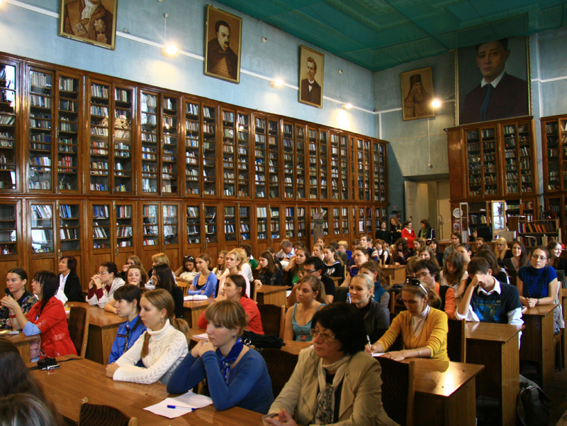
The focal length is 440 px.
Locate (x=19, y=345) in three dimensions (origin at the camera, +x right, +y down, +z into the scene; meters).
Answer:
(-2.12, 1.06, 3.54)

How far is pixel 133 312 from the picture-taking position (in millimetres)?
3334

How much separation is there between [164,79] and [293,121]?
4100 mm

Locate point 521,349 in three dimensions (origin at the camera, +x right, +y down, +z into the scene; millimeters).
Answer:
(2241, 1282, 4137)

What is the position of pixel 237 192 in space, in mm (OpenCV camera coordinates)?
(-1121, -495, 10797)

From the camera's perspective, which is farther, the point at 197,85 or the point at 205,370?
the point at 197,85

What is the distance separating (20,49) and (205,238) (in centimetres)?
500

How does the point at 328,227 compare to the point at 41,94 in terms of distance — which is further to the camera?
the point at 328,227

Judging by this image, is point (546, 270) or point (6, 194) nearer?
point (546, 270)

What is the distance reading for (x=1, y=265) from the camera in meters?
7.05

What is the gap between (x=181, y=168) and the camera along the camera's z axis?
9.55m

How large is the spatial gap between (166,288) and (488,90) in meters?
13.0

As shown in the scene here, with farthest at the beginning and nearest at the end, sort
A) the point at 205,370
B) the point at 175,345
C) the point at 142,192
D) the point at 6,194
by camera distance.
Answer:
the point at 142,192
the point at 6,194
the point at 175,345
the point at 205,370

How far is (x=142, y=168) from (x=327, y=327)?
7.59m

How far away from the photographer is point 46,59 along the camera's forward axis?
778cm

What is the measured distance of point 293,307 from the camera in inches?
145

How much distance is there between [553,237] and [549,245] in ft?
20.8

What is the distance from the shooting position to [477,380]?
347 centimetres

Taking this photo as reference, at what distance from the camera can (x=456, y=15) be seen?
1146 cm

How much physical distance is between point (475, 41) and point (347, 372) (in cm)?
1420

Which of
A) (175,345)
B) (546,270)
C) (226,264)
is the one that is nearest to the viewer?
(175,345)

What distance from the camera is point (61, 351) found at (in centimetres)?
376

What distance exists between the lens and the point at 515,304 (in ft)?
12.9
